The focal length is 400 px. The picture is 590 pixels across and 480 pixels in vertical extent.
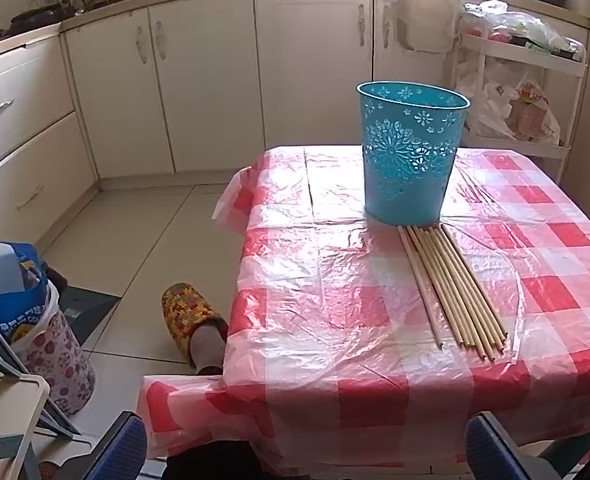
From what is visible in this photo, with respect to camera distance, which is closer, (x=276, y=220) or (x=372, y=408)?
(x=372, y=408)

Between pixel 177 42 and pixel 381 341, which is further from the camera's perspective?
pixel 177 42

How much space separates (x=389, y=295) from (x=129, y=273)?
969 millimetres

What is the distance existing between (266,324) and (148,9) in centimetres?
129.4

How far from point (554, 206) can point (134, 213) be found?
4.467 ft

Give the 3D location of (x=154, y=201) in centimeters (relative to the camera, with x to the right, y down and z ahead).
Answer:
(-54.8, -16.1, 149.0)

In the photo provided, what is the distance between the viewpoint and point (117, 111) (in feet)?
4.542

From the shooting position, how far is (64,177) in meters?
1.347

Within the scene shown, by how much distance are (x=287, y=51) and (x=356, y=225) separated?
95.4 centimetres

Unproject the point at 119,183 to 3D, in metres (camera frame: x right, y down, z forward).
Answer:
(-0.748, -0.263, 1.576)

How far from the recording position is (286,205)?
0.530 m

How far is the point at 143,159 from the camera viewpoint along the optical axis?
1.504 m

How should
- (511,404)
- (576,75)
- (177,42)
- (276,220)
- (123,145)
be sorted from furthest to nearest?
(123,145) → (177,42) → (576,75) → (276,220) → (511,404)

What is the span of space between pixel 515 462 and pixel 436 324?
0.908ft

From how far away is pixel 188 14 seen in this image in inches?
45.59

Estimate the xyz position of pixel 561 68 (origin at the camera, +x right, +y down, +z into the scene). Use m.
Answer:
(0.726, -0.515, 0.850)

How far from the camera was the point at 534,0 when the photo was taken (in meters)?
0.940

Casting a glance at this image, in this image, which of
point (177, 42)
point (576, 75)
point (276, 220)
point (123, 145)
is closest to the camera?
point (276, 220)

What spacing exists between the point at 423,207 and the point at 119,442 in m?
0.438

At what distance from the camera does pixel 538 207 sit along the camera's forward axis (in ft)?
1.723

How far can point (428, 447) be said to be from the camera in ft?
1.021

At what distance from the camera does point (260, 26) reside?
1.169 m

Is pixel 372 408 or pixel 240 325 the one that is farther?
pixel 240 325
